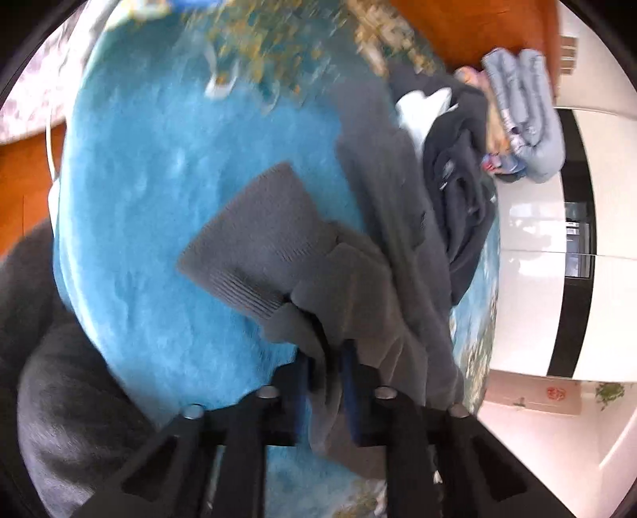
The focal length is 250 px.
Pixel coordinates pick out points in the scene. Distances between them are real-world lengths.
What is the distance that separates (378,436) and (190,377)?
0.109m

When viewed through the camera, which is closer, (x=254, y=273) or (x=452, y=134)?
(x=254, y=273)

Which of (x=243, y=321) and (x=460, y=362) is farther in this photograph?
(x=460, y=362)

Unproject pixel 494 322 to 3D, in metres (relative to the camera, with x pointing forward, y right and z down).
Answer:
(1.242, 1.077, 0.259)

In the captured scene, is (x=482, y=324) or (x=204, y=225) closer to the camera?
(x=204, y=225)

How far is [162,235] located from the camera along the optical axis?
0.352 feet

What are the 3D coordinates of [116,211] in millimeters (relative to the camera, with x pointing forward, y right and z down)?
(88, -104, -35)

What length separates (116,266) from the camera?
0.300ft

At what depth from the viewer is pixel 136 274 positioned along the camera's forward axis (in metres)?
0.099

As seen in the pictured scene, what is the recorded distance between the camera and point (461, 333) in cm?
57.7

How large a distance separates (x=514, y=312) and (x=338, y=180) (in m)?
1.945

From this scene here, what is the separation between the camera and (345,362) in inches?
3.81

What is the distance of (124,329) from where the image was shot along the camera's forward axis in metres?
0.095

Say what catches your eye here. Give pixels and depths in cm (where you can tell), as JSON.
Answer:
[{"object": "ribbed cuff", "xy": [259, 243]}, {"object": "blanket", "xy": [151, 207], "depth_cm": 10.2}]

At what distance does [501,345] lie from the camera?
1572 mm

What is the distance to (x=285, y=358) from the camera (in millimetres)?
167

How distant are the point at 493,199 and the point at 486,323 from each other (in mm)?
830

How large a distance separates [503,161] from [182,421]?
1214mm
